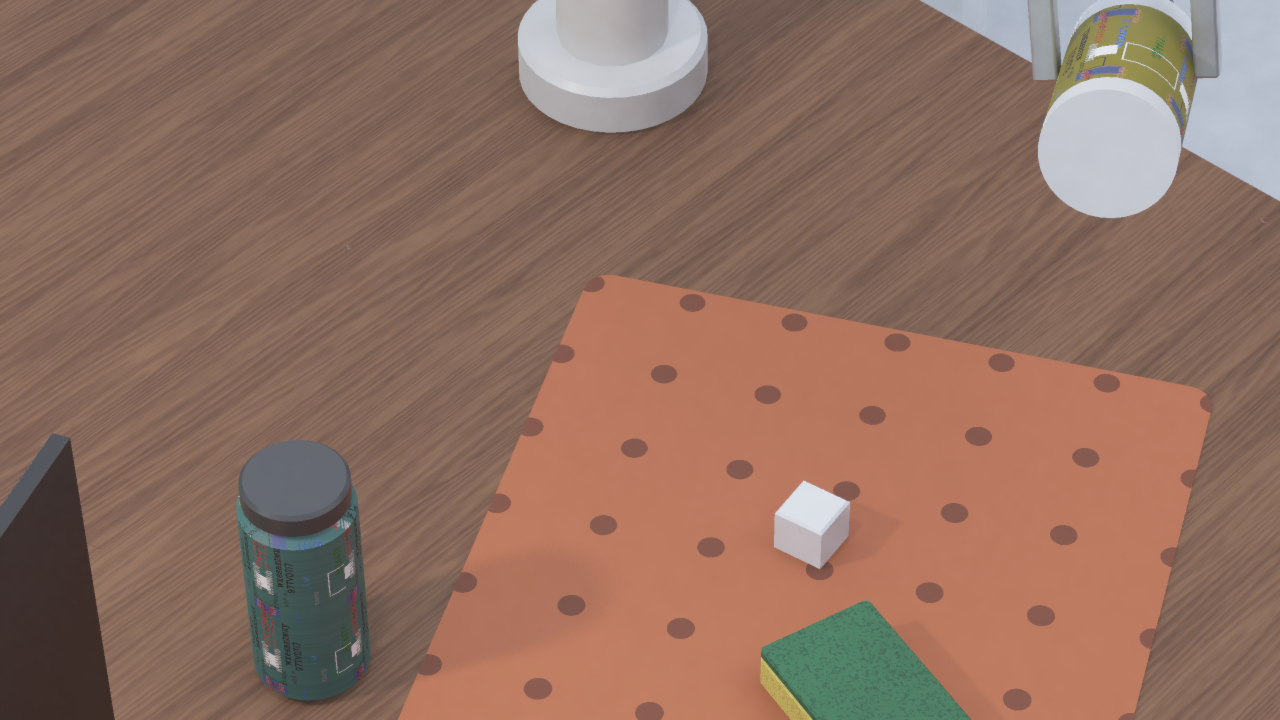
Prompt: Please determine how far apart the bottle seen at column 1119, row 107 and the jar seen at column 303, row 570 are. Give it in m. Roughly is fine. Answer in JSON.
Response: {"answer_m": 0.5}

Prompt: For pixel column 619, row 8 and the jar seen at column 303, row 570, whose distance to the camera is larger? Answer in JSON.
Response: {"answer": "pixel column 619, row 8"}

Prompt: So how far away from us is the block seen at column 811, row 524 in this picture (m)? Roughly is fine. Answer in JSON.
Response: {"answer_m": 2.0}

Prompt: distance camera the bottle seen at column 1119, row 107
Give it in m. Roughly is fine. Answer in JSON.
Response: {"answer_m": 1.8}

